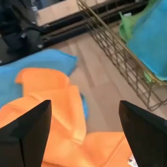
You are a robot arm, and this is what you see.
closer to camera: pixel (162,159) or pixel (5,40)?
Pixel (162,159)
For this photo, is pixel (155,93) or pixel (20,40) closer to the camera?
Pixel (155,93)
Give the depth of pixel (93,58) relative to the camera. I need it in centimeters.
Approximately 35.2 centimeters
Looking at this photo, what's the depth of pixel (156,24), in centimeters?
Approximately 29.6 centimeters
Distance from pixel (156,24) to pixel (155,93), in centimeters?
Approximately 13.1 centimeters
